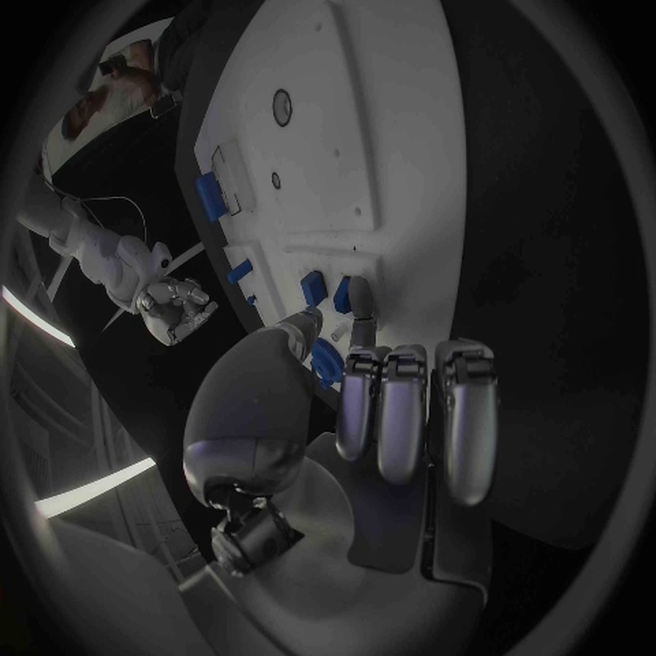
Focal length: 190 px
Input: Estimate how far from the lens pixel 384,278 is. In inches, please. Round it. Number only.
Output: 5
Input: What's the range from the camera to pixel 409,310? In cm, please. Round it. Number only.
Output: 12
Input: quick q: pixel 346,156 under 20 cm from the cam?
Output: yes
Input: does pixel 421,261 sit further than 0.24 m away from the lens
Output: no
